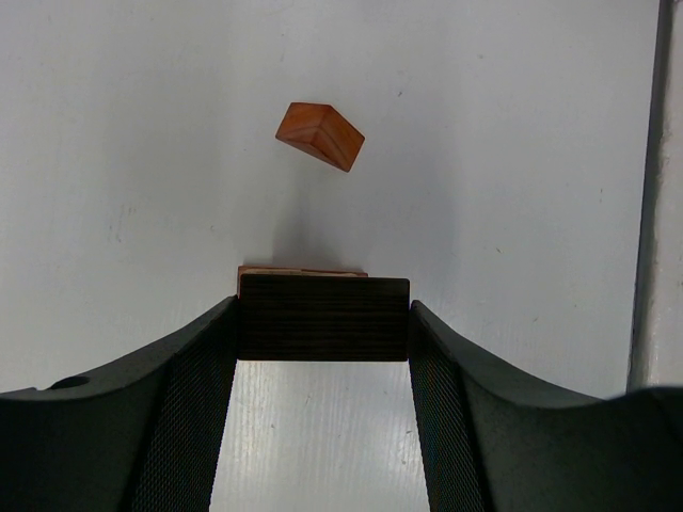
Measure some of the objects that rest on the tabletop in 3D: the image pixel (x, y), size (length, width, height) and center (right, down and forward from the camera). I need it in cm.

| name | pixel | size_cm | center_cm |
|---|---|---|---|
| brown wooden triangular block | [318, 130] | [5.7, 3.3, 2.9] | [-1.5, -8.4, 29.0] |

